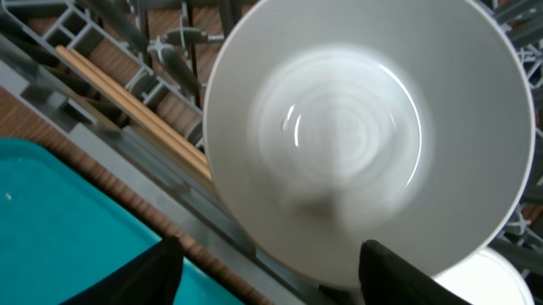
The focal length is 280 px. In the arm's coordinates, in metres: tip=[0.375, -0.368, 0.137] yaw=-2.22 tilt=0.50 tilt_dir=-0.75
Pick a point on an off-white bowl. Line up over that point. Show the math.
Off-white bowl: at (368, 111)
Spot straight below the gripper: (268, 241)
Gap right in the picture ~ 0.052 m
Gap up in the picture ~ 0.058 m
Picture right, in the arm's axes = (cos(yaw), sin(yaw)) = (cos(-2.22), sin(-2.22)) = (-0.605, -0.797)
Picture up, in the arm's axes = (-sin(yaw), cos(yaw)) = (0.797, -0.605)
Move = gap right * picture right + gap up * picture up = 0.052 * (-0.605, -0.797) + 0.058 * (0.797, -0.605) = (0.015, -0.077) m
Goal = tip + move = (0.375, -0.368) + (0.015, -0.077) = (0.390, -0.445) m
Length of the move = sqrt(0.015**2 + (-0.077)**2) = 0.078 m
Lined up already (within 0.02 m)? 0.078 >= 0.02, so no
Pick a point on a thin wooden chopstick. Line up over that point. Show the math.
Thin wooden chopstick: at (142, 114)
Spot straight below the gripper: (268, 241)
Gap right in the picture ~ -0.089 m
Gap up in the picture ~ 0.066 m
Picture right, in the arm's axes = (cos(yaw), sin(yaw)) = (cos(-2.22), sin(-2.22)) = (-0.605, -0.797)
Picture up, in the arm's axes = (-sin(yaw), cos(yaw)) = (0.797, -0.605)
Move = gap right * picture right + gap up * picture up = -0.089 * (-0.605, -0.797) + 0.066 * (0.797, -0.605) = (0.106, 0.031) m
Goal = tip + move = (0.375, -0.368) + (0.106, 0.031) = (0.481, -0.337) m
Length of the move = sqrt(0.106**2 + 0.031**2) = 0.110 m
Lined up already (within 0.02 m)? 0.110 >= 0.02, so no
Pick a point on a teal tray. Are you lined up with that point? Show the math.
Teal tray: at (72, 236)
Spot straight below the gripper: (268, 241)
Gap right in the picture ~ -0.154 m
Gap up in the picture ~ -0.030 m
Picture right, in the arm's axes = (cos(yaw), sin(yaw)) = (cos(-2.22), sin(-2.22)) = (-0.605, -0.797)
Picture up, in the arm's axes = (-sin(yaw), cos(yaw)) = (0.797, -0.605)
Move = gap right * picture right + gap up * picture up = -0.154 * (-0.605, -0.797) + (-0.030) * (0.797, -0.605) = (0.069, 0.141) m
Goal = tip + move = (0.375, -0.368) + (0.069, 0.141) = (0.444, -0.227) m
Length of the move = sqrt(0.069**2 + 0.141**2) = 0.157 m
Lined up (within 0.02 m)? 0.157 >= 0.02, so no
